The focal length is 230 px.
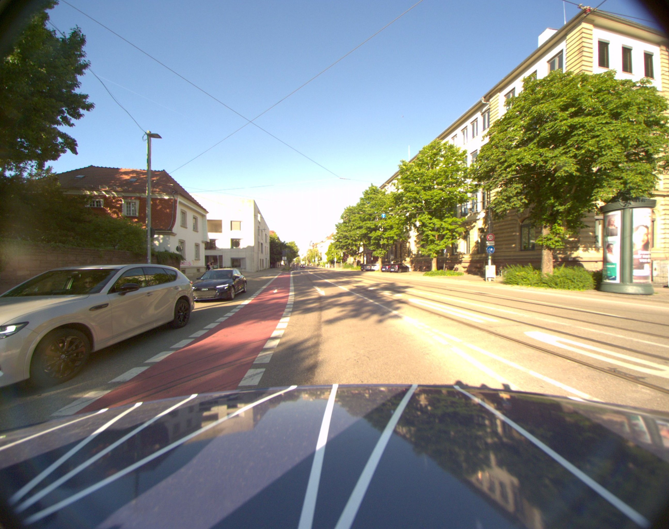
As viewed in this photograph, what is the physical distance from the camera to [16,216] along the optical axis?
35.3 ft

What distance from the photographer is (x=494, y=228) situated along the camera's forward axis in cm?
2438

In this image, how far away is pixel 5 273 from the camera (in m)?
8.23

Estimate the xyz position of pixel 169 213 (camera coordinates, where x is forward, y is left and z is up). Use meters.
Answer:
(21.23, 15.03, 4.84)

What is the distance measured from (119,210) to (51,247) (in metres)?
13.5

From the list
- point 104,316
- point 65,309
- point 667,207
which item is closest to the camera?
point 65,309

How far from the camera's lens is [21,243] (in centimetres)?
1045

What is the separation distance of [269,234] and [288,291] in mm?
59309

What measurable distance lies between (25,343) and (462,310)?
9682 millimetres

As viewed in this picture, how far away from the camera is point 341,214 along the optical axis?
182 feet

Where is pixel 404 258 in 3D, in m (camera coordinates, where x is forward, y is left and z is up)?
(44.83, -13.03, 1.63)

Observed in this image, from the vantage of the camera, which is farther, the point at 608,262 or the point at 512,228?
the point at 512,228

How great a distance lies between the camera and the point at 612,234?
11.4 metres

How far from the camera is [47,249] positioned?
9588 millimetres

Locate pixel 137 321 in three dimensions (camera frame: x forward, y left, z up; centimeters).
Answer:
(463, 392, -108)

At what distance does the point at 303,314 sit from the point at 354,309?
1914 millimetres

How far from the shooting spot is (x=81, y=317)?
3.57m

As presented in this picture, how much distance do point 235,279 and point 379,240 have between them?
31.1 m

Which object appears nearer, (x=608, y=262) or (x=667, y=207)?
(x=608, y=262)

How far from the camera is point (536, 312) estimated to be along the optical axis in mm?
7626

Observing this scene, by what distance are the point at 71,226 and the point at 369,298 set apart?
49.1 ft

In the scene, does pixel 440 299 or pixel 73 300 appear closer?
pixel 73 300

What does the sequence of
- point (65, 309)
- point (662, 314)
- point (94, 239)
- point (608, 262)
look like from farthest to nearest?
point (94, 239) → point (608, 262) → point (662, 314) → point (65, 309)
